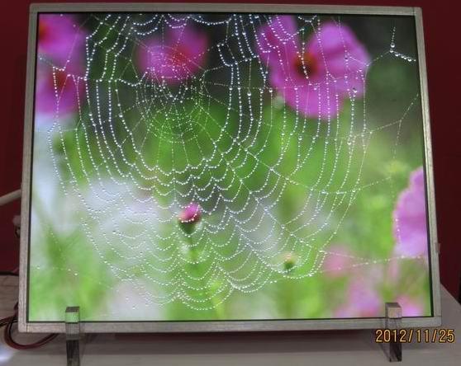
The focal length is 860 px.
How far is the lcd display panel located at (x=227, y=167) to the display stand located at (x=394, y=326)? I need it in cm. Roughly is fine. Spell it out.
Twenty-one centimetres.
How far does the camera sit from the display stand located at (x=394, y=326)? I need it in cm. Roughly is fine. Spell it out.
Seventy-eight centimetres.
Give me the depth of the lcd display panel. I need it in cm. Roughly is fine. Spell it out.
Eighty centimetres.
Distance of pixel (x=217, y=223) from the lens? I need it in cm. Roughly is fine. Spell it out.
Seventy-nine centimetres.
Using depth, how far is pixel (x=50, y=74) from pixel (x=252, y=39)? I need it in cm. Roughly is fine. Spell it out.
Nineteen centimetres.
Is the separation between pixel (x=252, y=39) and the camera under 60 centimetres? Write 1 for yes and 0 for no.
0
